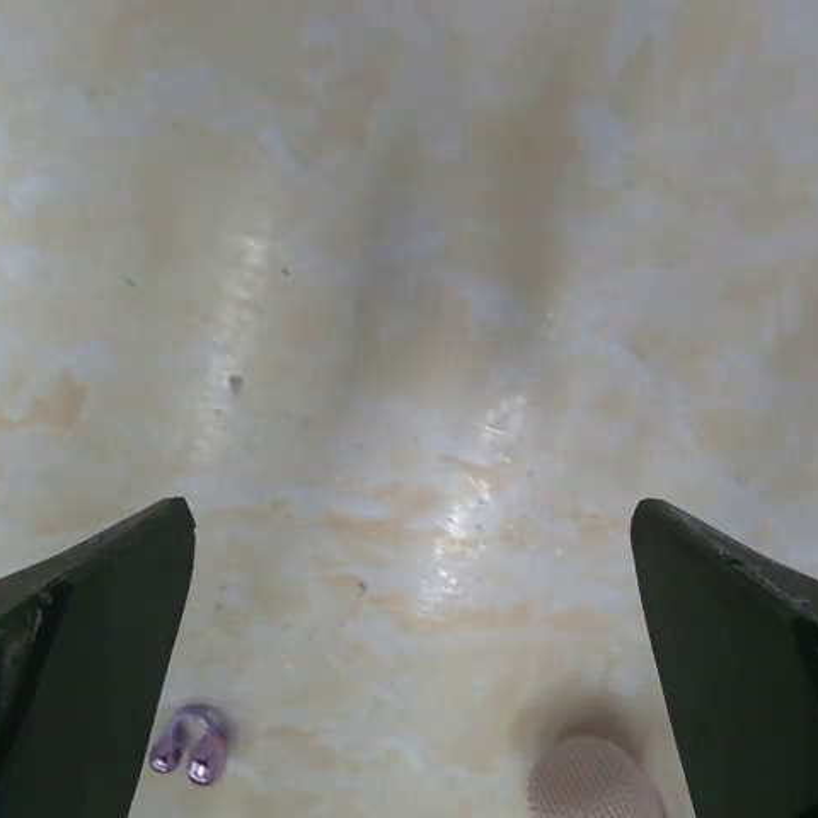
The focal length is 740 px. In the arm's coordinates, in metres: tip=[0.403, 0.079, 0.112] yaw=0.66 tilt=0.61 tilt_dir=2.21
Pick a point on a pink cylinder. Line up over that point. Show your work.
Pink cylinder: at (592, 781)
Going straight down, the gripper lands at: (412, 403)
Error right in the picture ≈ 0.063 m
Error up in the picture ≈ -0.131 m
Picture right, in the arm's axes = (cos(yaw), sin(yaw)) = (cos(0.66), sin(0.66)) = (0.790, 0.613)
Picture up, in the arm's axes = (-sin(yaw), cos(yaw)) = (-0.613, 0.790)
Move = error right × picture right + error up × picture up = 0.063 × (0.790, 0.613) + (-0.131) × (-0.613, 0.790) = (0.130, -0.065) m
Goal = tip + move = (0.403, 0.079) + (0.130, -0.065) = (0.533, 0.014) m
Distance to move = √(0.130² + (-0.065)²) = 0.145 m
Lined up before the move (within 0.02 m)? 0.145 ≥ 0.02, so no
